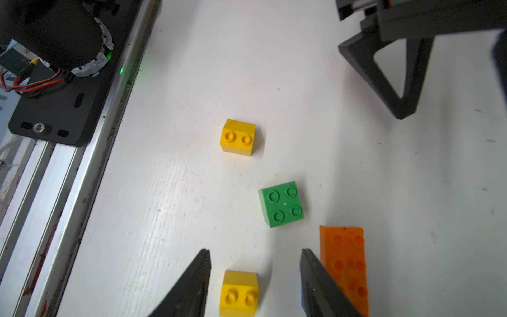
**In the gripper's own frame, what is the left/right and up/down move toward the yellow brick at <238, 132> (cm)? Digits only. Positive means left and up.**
(1.6, 3.0)

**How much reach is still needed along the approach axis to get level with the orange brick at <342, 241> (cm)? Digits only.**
3.8

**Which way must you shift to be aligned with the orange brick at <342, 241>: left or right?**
right

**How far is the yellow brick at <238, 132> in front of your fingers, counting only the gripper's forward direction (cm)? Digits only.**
10.3

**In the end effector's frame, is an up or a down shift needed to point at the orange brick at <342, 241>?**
down

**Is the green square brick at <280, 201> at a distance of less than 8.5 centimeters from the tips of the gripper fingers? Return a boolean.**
true

